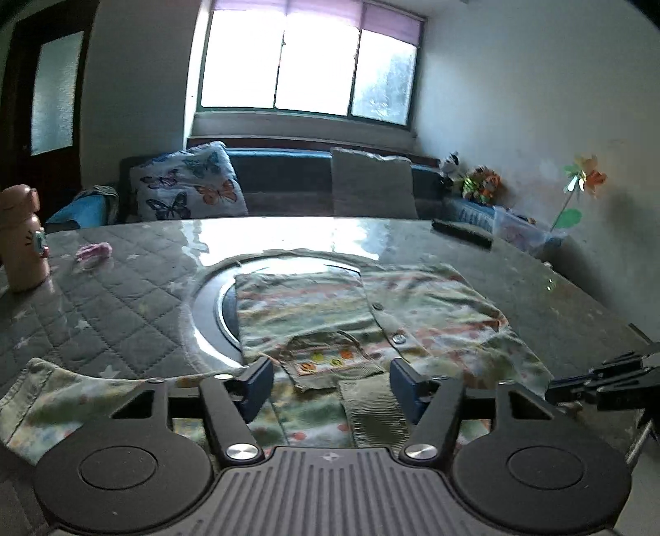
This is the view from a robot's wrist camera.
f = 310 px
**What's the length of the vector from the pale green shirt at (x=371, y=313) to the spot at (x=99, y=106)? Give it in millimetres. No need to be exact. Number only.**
2184

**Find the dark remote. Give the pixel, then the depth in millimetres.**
(x=462, y=235), 714 mm

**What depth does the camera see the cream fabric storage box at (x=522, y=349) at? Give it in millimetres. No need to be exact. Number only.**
Not in view.

